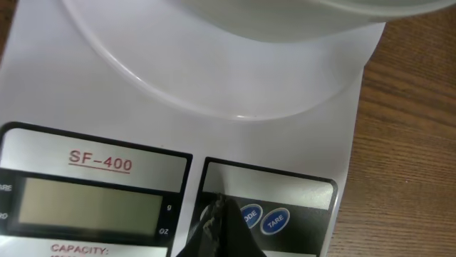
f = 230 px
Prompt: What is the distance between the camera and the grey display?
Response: 90 millimetres.

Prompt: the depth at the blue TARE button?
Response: 109 millimetres.

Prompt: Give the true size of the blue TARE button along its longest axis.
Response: 16 millimetres.

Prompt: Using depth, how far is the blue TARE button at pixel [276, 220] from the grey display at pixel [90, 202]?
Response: 81 millimetres.

